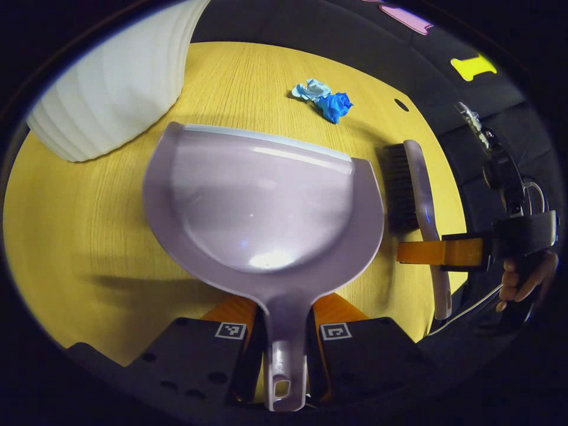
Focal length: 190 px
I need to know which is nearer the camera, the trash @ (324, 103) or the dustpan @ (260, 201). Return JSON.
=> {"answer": "dustpan"}
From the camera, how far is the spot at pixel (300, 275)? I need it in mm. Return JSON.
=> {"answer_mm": 138}
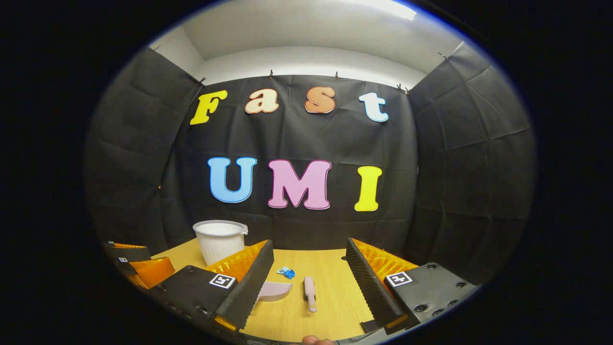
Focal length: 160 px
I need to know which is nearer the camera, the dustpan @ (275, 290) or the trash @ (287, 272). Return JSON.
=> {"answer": "dustpan"}
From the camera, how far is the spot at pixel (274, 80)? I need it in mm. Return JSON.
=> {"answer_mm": 940}
